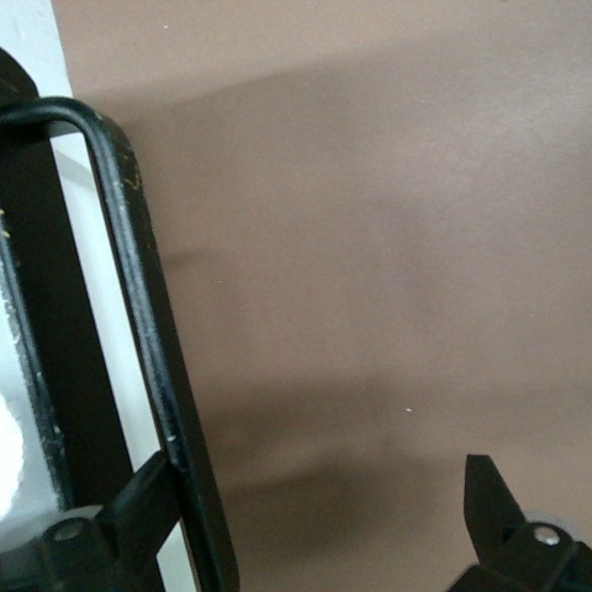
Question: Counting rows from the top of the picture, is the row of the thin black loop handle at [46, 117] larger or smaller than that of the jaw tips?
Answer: smaller

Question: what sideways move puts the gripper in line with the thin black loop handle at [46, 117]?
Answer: left by 8.9 cm

